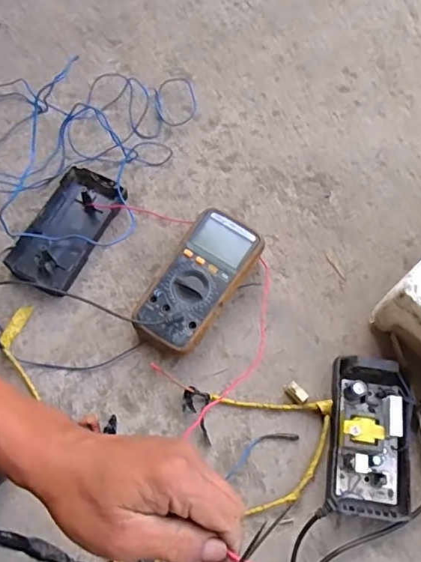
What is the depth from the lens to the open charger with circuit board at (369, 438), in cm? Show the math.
Edge pixels: (375, 358), (367, 518)
True size across the view ≈ 17.7 cm
Apparent size = sqrt((375 - 367)^2 + (518 - 358)^2) = 160 px
Focal length ≈ 500 px
Depth = focal length * true size / apparent size = 500 * 17.7 / 160 = 55.3 cm
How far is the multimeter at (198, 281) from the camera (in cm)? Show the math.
Edge pixels: (239, 221), (154, 345)
True size across the view ≈ 18.7 cm
Apparent size = sqrt((239 - 154)^2 + (345 - 221)^2) = 150 px
Depth = focal length * true size / apparent size = 500 * 18.7 / 150 = 62.3 cm
